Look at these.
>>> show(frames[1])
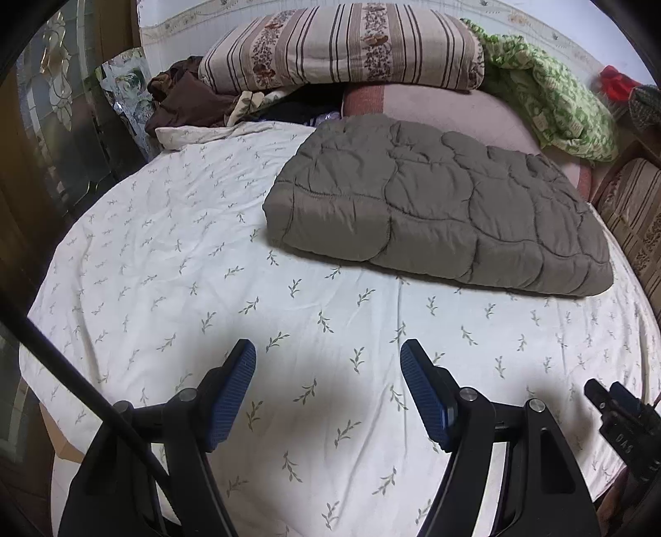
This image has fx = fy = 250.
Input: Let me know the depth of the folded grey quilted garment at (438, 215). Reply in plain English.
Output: The folded grey quilted garment at (438, 215) sits about 23.2 centimetres away.
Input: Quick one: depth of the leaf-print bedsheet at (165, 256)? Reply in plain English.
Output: I'd estimate 30.0 centimetres.
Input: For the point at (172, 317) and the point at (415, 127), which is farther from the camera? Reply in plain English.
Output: The point at (415, 127) is deeper.
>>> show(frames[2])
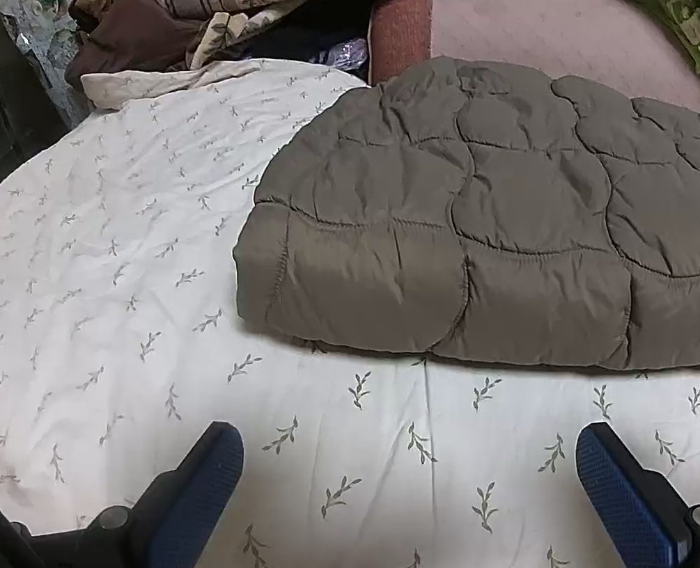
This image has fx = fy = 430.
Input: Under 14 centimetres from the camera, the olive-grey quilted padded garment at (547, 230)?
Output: no
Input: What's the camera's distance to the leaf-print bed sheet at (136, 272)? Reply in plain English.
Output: Close to 34.1 centimetres.
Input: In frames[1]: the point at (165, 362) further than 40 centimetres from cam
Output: no
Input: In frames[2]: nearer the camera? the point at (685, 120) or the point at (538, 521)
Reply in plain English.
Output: The point at (538, 521) is nearer.
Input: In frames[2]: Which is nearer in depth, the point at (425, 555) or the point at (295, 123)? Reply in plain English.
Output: The point at (425, 555) sits closer.
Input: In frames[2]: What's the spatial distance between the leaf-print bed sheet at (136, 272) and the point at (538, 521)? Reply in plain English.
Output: Close to 34.9 centimetres.
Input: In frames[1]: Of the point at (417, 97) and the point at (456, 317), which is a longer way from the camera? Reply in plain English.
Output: The point at (417, 97) sits farther back.
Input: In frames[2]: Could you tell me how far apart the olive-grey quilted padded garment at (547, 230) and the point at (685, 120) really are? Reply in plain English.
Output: About 27.4 centimetres, straight-line.
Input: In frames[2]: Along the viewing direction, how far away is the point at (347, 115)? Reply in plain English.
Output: Maybe 32.8 centimetres.
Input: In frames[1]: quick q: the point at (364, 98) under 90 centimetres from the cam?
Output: yes
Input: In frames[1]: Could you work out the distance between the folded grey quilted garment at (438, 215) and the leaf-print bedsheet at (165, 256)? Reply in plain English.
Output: Straight line: 34.2 centimetres.
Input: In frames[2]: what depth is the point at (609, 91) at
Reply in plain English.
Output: The point at (609, 91) sits about 34.8 centimetres away.
